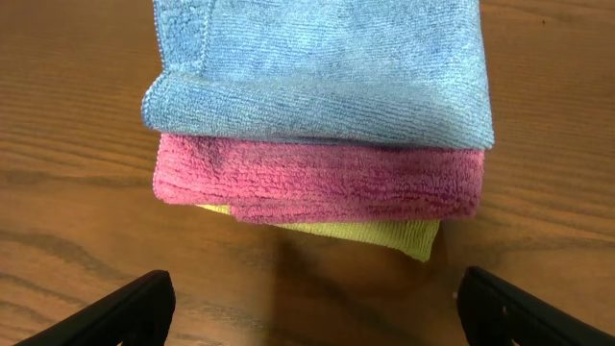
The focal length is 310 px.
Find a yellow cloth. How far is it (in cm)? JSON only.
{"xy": [408, 235], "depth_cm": 16.2}
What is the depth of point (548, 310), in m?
0.066
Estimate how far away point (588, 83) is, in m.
0.220
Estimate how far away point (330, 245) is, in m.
0.183
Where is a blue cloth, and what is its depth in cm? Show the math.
Position in the image: (333, 71)
Edges: (161, 74), (485, 74)
Size in the image = 485 - 161 = 324 px
Real size: about 13.9 cm
Depth = focal length * real size / size in the image = 310 * 13.9 / 324 = 13.3 cm
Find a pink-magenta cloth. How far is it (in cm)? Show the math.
Position in the image: (284, 183)
Edges: (154, 175), (479, 192)
Size in the image = sqrt((479 - 154)^2 + (192 - 175)^2) = 325 px
Real size: about 15.2 cm
Depth = focal length * real size / size in the image = 310 * 15.2 / 325 = 14.5 cm
